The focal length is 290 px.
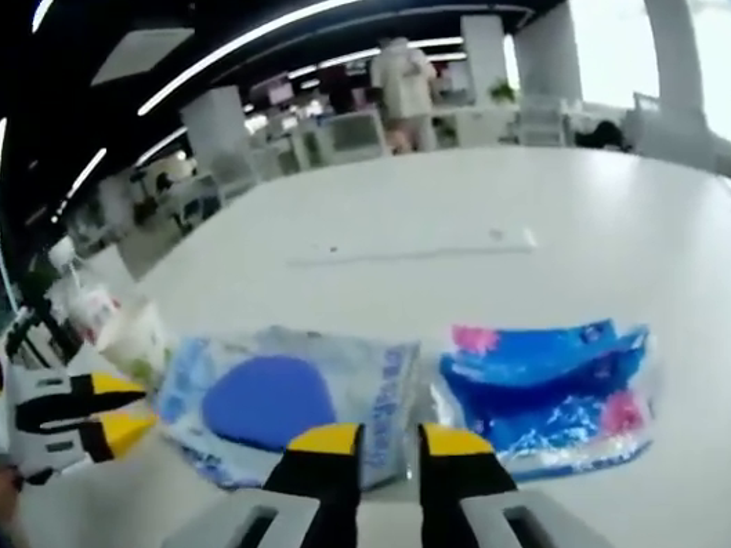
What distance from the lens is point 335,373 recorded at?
18.8 cm

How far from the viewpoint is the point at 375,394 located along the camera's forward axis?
166 mm

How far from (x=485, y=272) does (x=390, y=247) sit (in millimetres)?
122

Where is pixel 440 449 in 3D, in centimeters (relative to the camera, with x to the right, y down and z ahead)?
(2.4, 5.7, 8.1)

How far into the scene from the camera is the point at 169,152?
433.2 centimetres

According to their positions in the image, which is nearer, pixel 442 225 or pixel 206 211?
pixel 442 225

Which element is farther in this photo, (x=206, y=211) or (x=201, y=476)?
(x=206, y=211)

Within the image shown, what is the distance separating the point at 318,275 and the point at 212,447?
0.714 feet

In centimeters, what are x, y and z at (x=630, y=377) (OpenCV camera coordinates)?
(15.5, 5.8, 11.1)

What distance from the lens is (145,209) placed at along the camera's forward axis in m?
4.09

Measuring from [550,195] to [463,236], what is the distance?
0.20 meters

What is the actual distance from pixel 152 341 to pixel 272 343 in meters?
0.11

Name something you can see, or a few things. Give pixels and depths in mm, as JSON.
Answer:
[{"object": "person", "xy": [406, 77], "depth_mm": 1961}, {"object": "blue tissue packet", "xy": [552, 394], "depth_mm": 126}]

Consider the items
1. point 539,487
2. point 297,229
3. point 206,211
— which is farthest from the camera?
point 206,211

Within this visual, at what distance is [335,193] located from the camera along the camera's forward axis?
60.8 centimetres

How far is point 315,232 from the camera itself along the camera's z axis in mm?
443

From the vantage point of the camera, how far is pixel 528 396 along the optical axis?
0.13m

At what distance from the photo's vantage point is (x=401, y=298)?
260mm
